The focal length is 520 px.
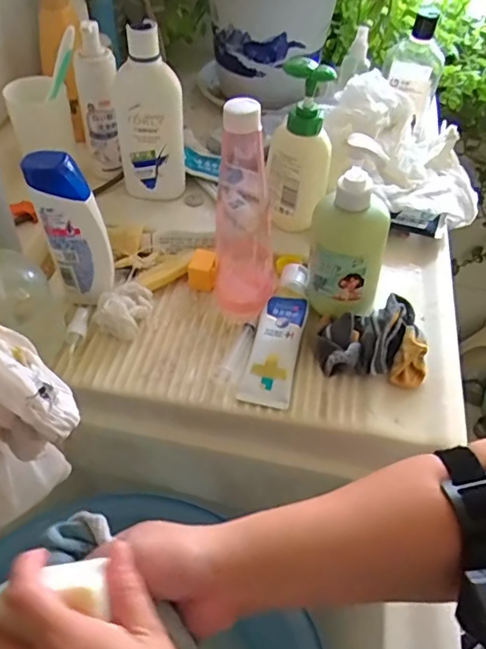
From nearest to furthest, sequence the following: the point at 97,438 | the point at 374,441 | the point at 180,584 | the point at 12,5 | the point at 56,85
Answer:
the point at 180,584
the point at 374,441
the point at 97,438
the point at 56,85
the point at 12,5

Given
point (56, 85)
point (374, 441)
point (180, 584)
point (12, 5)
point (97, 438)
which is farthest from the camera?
point (12, 5)

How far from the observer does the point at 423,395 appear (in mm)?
487

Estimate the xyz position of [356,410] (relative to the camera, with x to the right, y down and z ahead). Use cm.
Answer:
(10.2, 7.7, 47.3)

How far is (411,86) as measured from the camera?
681 mm

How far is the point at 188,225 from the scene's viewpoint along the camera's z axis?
638mm

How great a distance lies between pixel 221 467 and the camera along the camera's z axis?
0.527 m

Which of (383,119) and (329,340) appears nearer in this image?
(329,340)

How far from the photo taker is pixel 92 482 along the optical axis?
589mm

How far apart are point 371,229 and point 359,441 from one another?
189 millimetres

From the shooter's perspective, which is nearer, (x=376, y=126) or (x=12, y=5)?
(x=376, y=126)

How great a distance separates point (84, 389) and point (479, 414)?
1.497m

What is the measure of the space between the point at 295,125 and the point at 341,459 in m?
0.335

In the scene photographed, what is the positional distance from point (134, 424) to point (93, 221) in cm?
19.9

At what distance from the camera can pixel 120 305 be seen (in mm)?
516

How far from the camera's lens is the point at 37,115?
60.8 centimetres

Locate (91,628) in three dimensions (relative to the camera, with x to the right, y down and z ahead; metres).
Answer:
(-0.078, 0.156, 0.268)

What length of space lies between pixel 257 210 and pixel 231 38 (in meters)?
0.315

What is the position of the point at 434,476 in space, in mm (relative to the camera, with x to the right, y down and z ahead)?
(119, 94, 327)

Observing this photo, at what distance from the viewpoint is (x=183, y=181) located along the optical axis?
2.183 feet

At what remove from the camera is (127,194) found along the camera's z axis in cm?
66.6

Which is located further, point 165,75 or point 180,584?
point 165,75

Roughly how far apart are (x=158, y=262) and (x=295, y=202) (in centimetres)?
17.0
